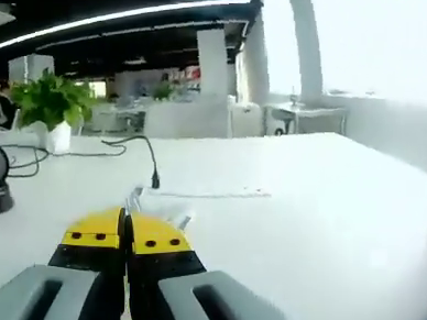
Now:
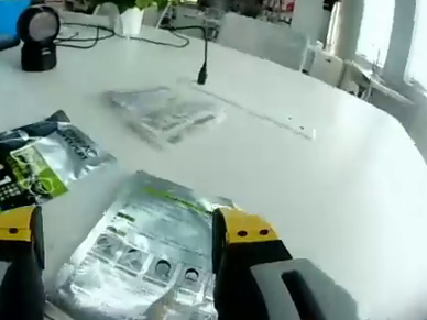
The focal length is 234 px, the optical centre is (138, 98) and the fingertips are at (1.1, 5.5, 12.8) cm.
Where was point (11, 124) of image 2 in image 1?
[2, 278]
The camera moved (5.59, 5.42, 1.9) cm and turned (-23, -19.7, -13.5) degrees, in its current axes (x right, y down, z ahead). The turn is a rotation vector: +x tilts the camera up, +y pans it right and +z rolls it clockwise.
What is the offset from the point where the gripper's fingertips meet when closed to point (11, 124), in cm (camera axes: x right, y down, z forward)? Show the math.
Same point in image 1: (2, 278)
Lens distortion: too large to triangulate
Depth ≈ 27.1 cm
Right of the camera ≈ -16.5 cm
Down from the camera ≈ 3.4 cm
From the fingertips = (right, down, depth) − fingertips = (-16.5, 3.4, 27.1) − (1.1, 5.5, 12.8) = (-17.6, -2.1, 14.3) cm
Is that point where the fingertips would close? no
